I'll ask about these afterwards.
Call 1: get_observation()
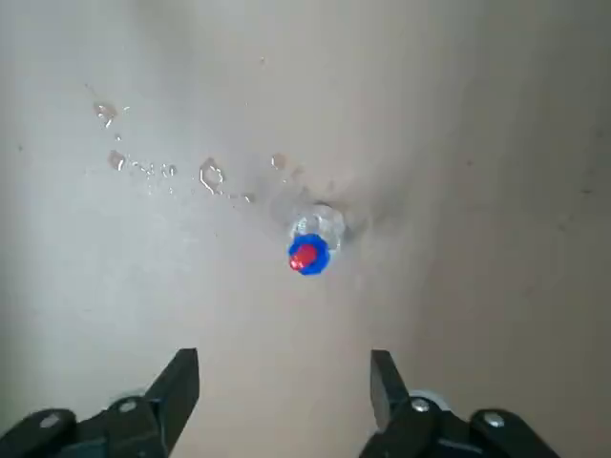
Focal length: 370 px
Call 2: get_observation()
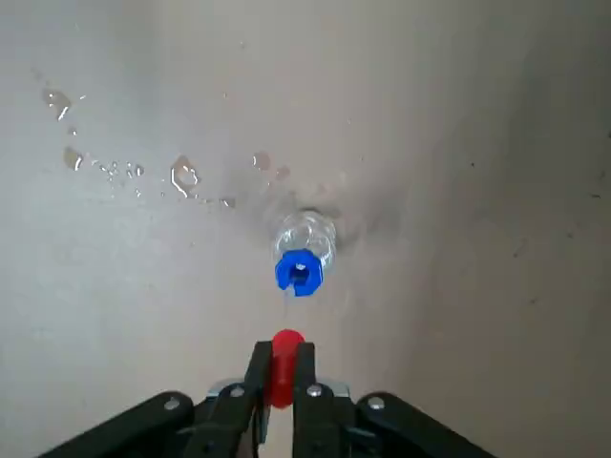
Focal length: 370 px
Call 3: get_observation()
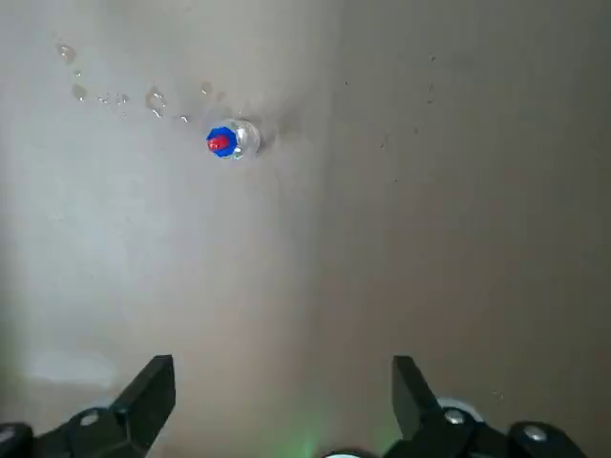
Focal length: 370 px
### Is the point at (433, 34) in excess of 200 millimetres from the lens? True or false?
True

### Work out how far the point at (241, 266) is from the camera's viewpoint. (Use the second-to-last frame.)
The point at (241, 266) sits about 388 millimetres away.

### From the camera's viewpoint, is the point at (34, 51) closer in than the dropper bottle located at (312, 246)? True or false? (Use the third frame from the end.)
False

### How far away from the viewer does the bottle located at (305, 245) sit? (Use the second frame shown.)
Somewhere near 296 millimetres.

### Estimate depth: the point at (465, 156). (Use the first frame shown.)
About 377 millimetres from the camera.

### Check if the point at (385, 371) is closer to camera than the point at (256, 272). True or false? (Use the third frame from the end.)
True

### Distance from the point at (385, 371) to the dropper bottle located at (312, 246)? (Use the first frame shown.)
Just about 191 millimetres.

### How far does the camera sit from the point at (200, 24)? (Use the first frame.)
Somewhere near 384 millimetres.

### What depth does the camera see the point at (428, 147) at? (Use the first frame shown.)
It's 381 millimetres away.

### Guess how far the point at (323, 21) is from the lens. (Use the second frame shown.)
The point at (323, 21) sits about 323 millimetres away.

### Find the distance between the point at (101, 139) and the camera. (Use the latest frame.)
560 millimetres, roughly.

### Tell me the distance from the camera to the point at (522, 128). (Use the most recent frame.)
Roughly 514 millimetres.

